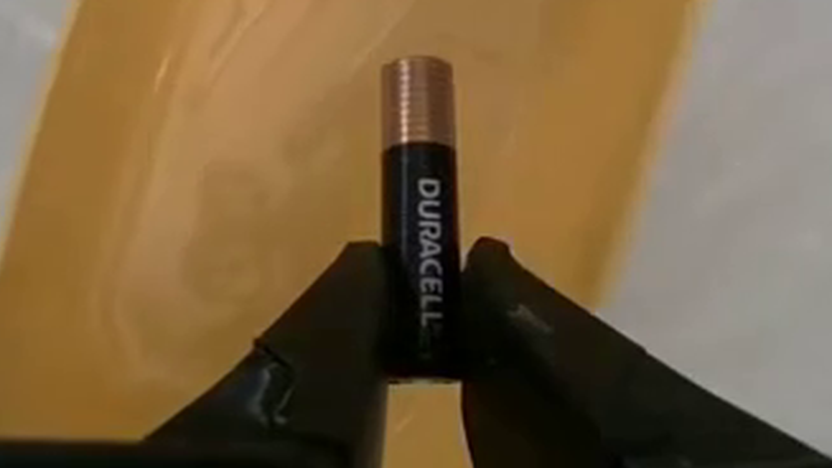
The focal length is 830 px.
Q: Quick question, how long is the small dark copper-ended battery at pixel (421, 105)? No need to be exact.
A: ~4 cm.
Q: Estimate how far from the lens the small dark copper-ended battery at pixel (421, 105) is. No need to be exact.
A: ~11 cm.
